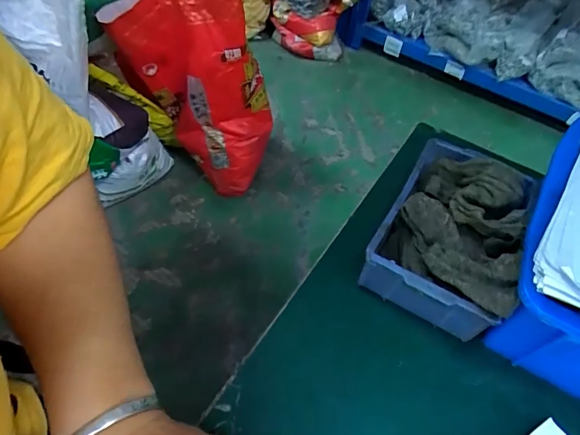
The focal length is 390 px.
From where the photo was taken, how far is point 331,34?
66.32 inches

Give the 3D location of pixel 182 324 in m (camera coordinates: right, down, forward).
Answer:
(-0.275, 0.272, 1.004)

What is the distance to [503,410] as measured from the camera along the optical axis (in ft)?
0.859

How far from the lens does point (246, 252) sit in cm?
118.2

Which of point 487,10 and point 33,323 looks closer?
point 33,323

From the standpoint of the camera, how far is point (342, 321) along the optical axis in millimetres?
299

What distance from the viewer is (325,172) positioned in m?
1.347

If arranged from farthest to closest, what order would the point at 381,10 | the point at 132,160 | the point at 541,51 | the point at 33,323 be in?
the point at 381,10 → the point at 541,51 → the point at 132,160 → the point at 33,323

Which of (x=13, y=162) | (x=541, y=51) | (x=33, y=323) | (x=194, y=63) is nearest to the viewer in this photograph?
(x=13, y=162)

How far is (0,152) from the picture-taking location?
0.177 meters

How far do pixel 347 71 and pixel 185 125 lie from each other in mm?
756

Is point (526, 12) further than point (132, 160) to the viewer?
Yes

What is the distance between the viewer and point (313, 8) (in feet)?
5.291

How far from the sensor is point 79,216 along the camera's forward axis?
25.7 cm

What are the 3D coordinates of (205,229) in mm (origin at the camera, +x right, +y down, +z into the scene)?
(-264, 37, 1227)

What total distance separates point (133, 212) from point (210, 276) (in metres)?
0.355

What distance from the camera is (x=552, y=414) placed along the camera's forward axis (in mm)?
256

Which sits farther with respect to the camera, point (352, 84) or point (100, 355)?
point (352, 84)

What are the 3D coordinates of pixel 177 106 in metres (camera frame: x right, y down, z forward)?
(-0.342, -0.338, 1.196)

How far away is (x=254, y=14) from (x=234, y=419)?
188.8cm

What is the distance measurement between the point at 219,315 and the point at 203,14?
28.82 inches

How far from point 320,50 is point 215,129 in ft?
2.727

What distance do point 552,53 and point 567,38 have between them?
63 mm
